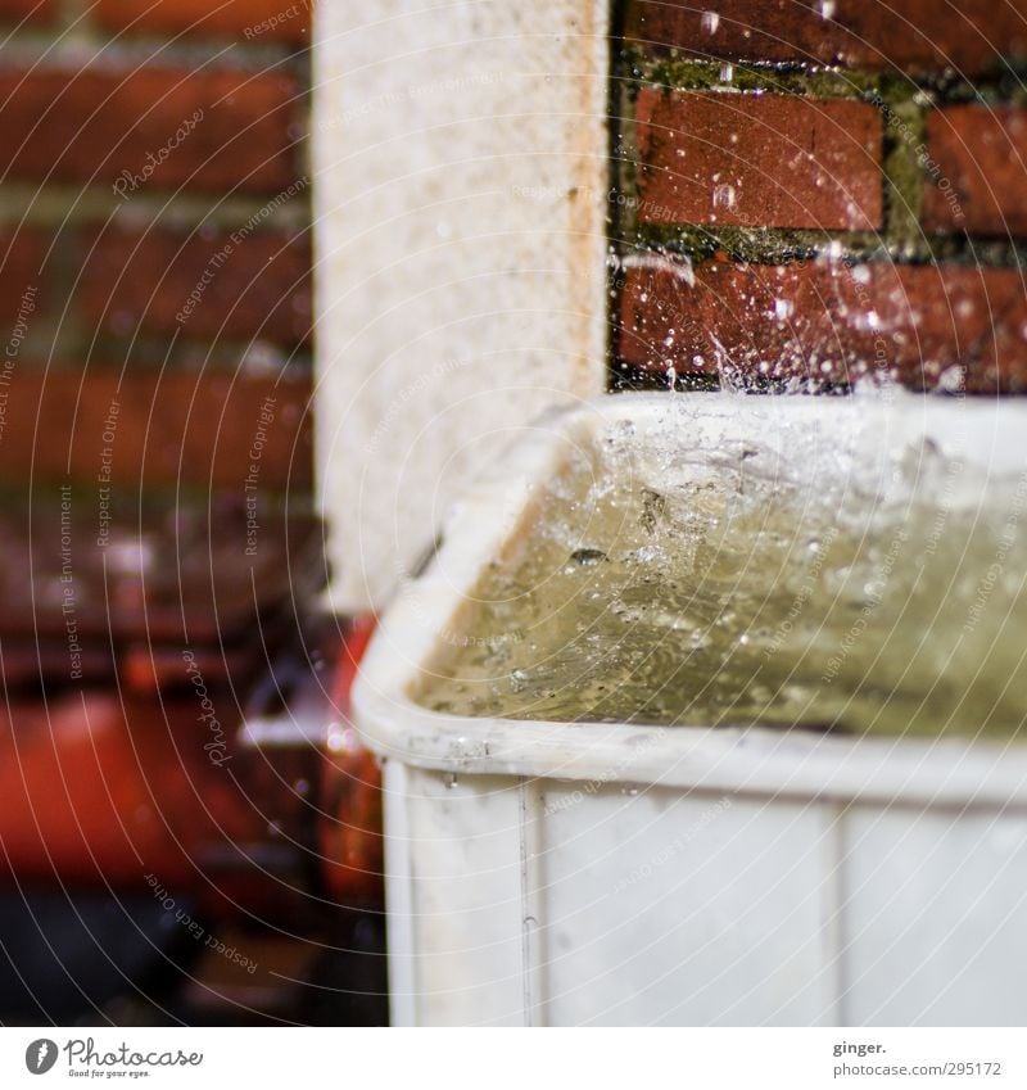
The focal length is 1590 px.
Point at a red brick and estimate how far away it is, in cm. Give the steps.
Pixel: (758, 161)
Opposite edges: (639, 153), (878, 168)
Apparent size = √((878 − 639)² + (168 − 153)²) = 239 px
Physical size ≈ 11.8 cm
Distance = focal length × physical size ÷ apparent size = 1590 × 11.8 ÷ 239 = 78.5 cm
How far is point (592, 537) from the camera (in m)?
0.80
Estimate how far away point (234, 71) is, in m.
0.88
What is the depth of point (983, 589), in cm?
80.8
